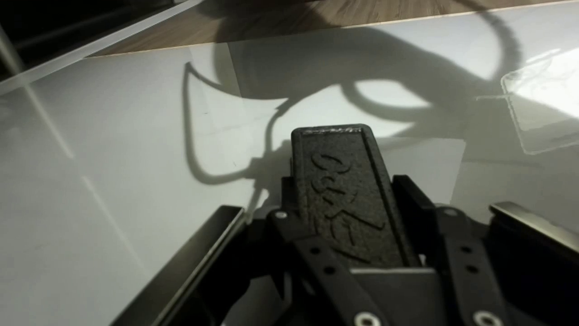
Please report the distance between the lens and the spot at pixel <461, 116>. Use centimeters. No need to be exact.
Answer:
27 cm
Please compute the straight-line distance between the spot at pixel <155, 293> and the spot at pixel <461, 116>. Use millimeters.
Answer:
262 mm
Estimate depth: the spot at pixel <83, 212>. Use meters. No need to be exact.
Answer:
0.26 m
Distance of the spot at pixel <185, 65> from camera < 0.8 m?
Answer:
Yes
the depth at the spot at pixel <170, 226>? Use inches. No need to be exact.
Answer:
9 in
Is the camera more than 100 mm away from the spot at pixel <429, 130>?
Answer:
Yes
